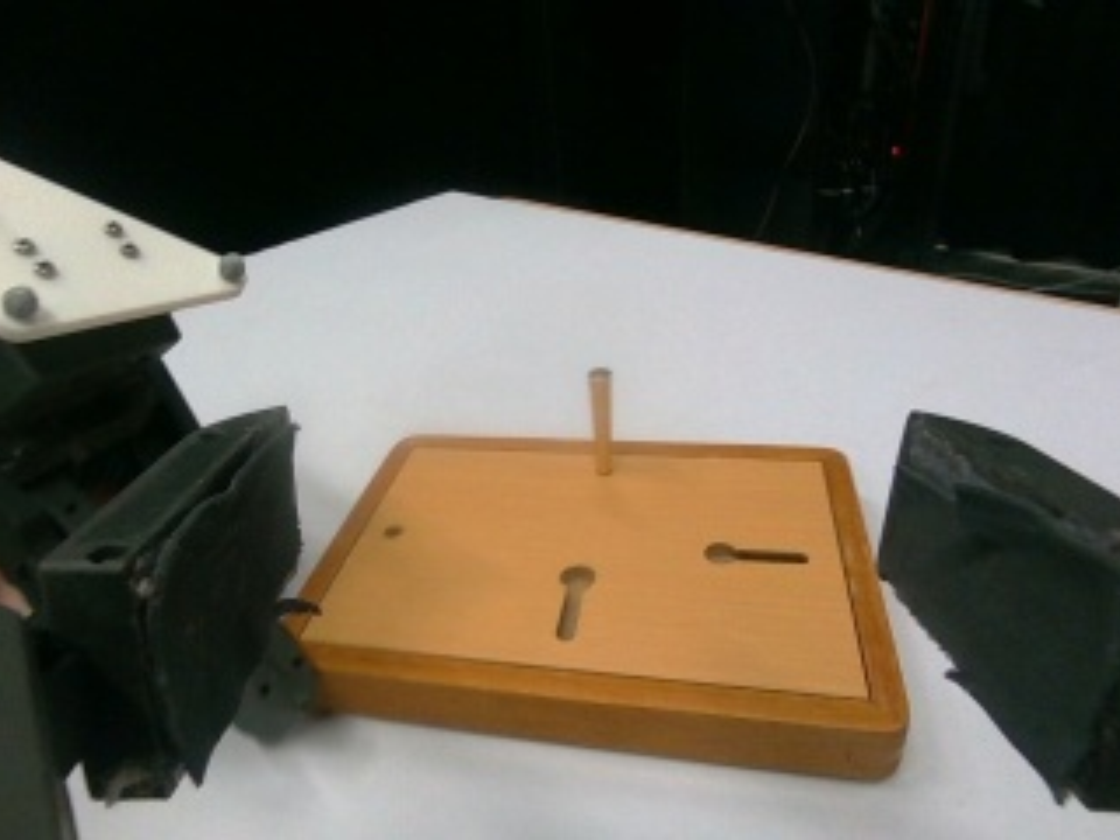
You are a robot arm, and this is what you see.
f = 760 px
How far away from the viewer does the board sit? Answer: 7.6 inches
Let me know the length of the board. Answer: 6.7 inches
